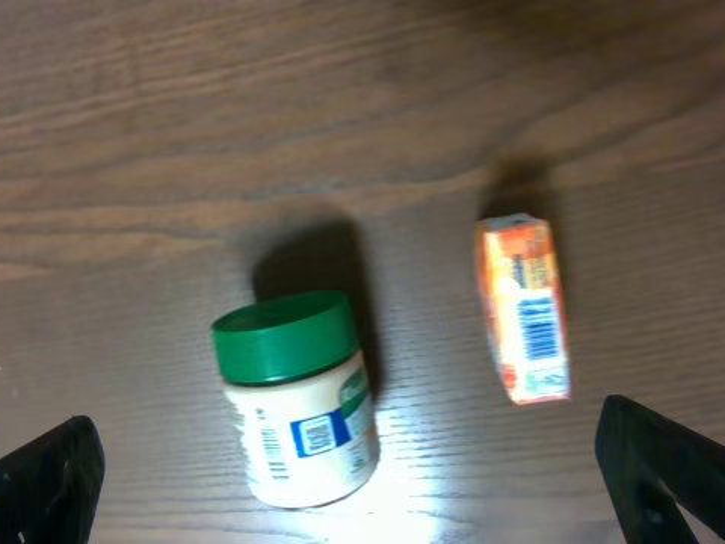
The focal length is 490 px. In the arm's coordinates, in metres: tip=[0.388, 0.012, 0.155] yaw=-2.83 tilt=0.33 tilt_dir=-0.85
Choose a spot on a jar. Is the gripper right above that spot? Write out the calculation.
Jar: pixel (286, 339)
Where the gripper would land: (380, 297)
Error right in the picture: about -0.035 m
Error up in the picture: about -0.008 m
Picture right, in the arm's axes = (cos(yaw), sin(yaw)) = (cos(-2.83), sin(-2.83)) = (-0.952, -0.307)
Picture up, in the arm's axes = (-sin(yaw), cos(yaw)) = (0.307, -0.952)
Move = error right * picture right + error up * picture up = -0.035 * (-0.952, -0.307) + (-0.008) * (0.307, -0.952) = (0.031, 0.018) m
Goal = tip + move = (0.388, 0.012) + (0.031, 0.018) = (0.419, 0.030) m
Length of the move = sqrt(0.031^2 + 0.018^2) = 0.036 m
Lined up (within 0.02 m)? 0.036 >= 0.02, so no
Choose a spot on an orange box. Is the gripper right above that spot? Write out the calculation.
Orange box: pixel (517, 271)
Where the gripper would land: (380, 297)
Error right in the picture: about 0.056 m
Error up in the picture: about 0.022 m
Picture right, in the arm's axes = (cos(yaw), sin(yaw)) = (cos(-2.83), sin(-2.83)) = (-0.952, -0.307)
Picture up, in the arm's axes = (-sin(yaw), cos(yaw)) = (0.307, -0.952)
Move = error right * picture right + error up * picture up = 0.056 * (-0.952, -0.307) + 0.022 * (0.307, -0.952) = (-0.047, -0.038) m
Goal = tip + move = (0.388, 0.012) + (-0.047, -0.038) = (0.341, -0.026) m
Length of the move = sqrt((-0.047)^2 + (-0.038)^2) = 0.060 m
Lined up (within 0.02 m)? 0.060 >= 0.02, so no
